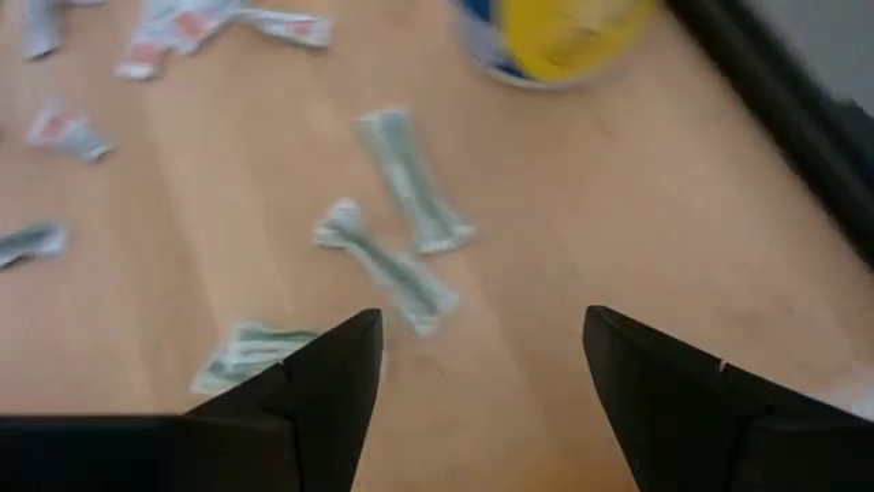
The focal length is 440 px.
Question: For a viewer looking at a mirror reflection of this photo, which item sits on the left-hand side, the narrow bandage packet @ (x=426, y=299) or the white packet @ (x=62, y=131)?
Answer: the narrow bandage packet

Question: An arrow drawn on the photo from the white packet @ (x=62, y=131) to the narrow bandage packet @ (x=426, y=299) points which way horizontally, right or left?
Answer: right

